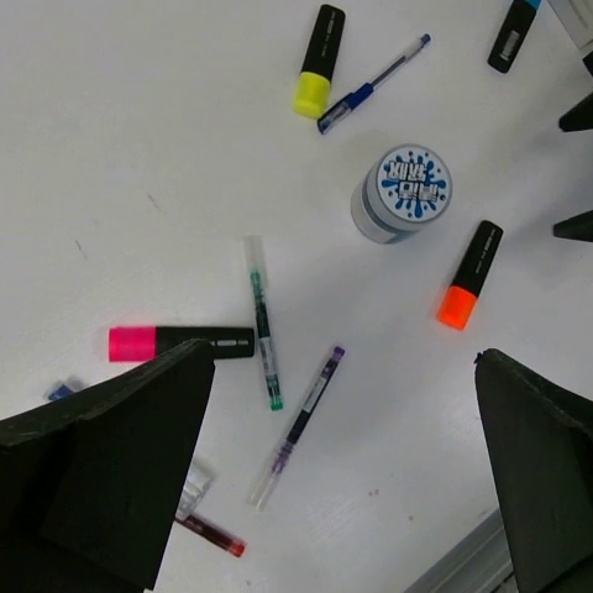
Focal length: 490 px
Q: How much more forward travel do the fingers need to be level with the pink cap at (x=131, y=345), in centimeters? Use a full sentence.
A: The remaining forward travel before the fingers are even with the pink cap at (x=131, y=345) is 11.5 cm.
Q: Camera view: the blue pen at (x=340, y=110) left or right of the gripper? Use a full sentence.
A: To reach the blue pen at (x=340, y=110), the hand has to go left.
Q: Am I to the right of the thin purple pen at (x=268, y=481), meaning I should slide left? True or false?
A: True
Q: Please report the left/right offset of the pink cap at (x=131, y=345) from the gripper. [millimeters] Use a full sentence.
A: Seen from the wrist camera, the pink cap at (x=131, y=345) is offset from the fingertips by 162 mm left.
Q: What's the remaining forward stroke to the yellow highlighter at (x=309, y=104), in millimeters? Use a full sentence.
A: The approach depth from the fingertips to the yellow highlighter at (x=309, y=104) is about 306 mm.
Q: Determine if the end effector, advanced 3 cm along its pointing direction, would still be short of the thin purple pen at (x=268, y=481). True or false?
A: True
